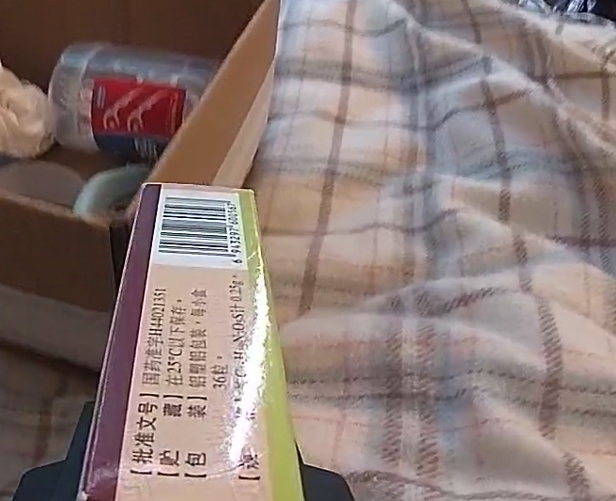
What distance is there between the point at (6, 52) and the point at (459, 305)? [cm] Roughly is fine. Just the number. 31
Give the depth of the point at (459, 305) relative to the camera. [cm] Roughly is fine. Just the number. 22
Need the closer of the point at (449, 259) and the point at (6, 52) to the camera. point at (449, 259)
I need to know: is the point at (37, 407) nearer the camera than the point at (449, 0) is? yes
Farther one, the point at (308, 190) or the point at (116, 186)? point at (308, 190)
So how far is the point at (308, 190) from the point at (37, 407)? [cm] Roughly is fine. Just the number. 18
